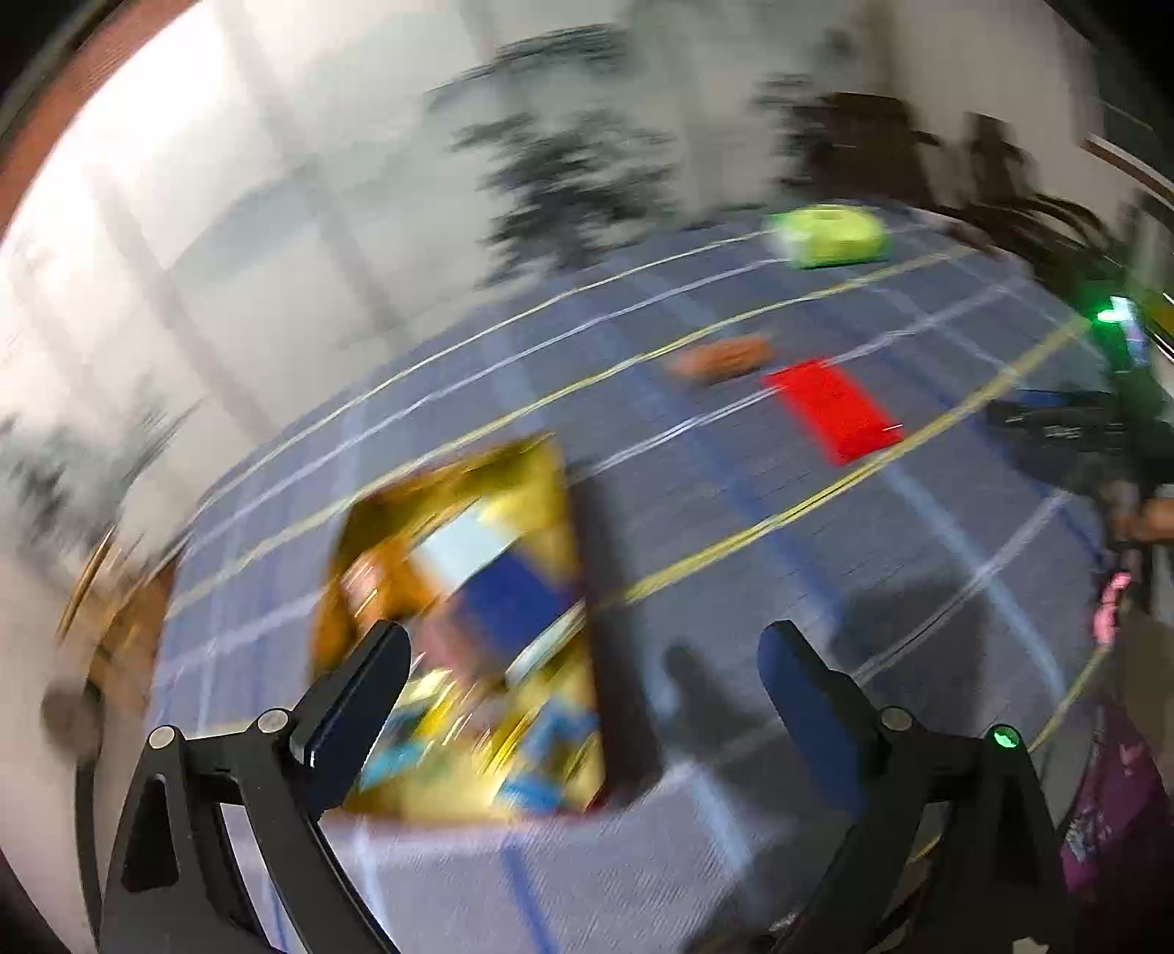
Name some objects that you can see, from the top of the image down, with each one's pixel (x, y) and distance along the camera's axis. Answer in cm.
1. yellow-green package: [826, 235], 41.2 cm
2. orange snack package: [717, 361], 34.6 cm
3. red packet: [847, 423], 27.3 cm
4. orange snack package: [381, 583], 27.9 cm
5. yellow box: [451, 749], 22.5 cm

